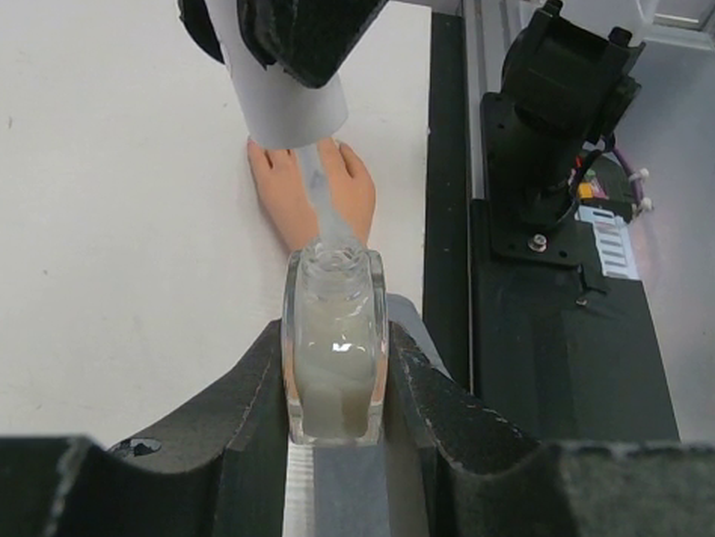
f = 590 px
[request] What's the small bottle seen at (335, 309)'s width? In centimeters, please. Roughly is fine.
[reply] 2 cm
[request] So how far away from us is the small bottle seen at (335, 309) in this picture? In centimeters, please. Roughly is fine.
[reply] 12 cm
